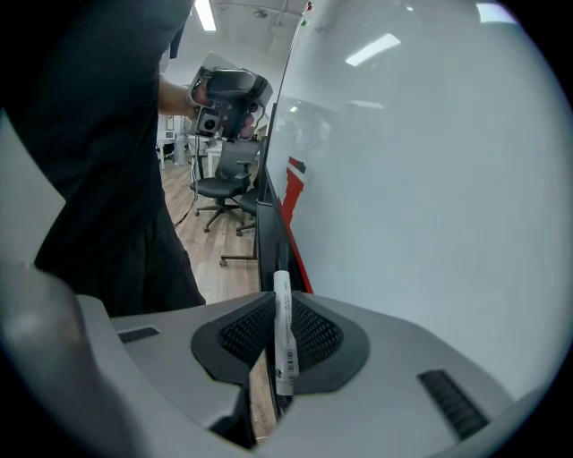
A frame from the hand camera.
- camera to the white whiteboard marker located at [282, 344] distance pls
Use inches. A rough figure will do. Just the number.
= 4
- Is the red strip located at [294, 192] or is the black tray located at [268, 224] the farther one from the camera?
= black tray
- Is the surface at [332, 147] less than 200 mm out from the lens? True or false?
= True.
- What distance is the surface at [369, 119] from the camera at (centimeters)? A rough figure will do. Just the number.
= 7
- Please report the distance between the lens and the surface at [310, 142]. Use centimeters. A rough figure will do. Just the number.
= 17
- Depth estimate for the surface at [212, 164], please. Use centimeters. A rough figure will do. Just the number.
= 174
